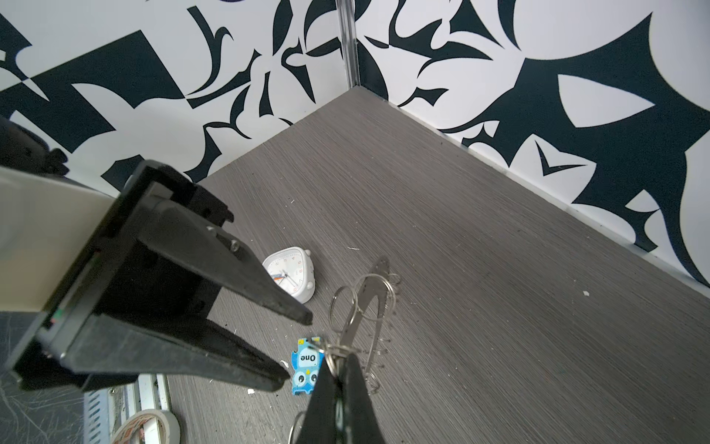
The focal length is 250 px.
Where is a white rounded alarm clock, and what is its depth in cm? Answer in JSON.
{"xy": [295, 273], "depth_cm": 43.3}
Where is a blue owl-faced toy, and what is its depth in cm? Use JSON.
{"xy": [303, 369], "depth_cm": 36.1}
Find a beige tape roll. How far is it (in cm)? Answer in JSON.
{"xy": [148, 426], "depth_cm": 36.9}
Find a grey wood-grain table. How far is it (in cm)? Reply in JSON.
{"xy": [479, 269], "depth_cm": 41.1}
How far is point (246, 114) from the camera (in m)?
0.710
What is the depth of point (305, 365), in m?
0.364
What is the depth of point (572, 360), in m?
0.326
